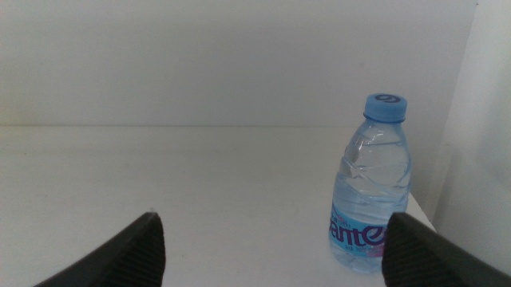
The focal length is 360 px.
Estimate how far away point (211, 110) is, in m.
0.634
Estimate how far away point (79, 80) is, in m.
0.613
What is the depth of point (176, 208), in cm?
42.3
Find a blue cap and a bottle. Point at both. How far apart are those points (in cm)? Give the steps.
Blue cap: pixel (386, 106), depth ≈ 27.4 cm
Bottle: pixel (371, 187), depth ≈ 29.8 cm
Offset in the image plane ≈ 6.5 cm
Depth offset = 29.8 - 27.4 = 2.4 cm
Straight-line distance = √(offset in the image plane² + depth offset²) = √(6.5² + 2.4²) = 6.9 cm
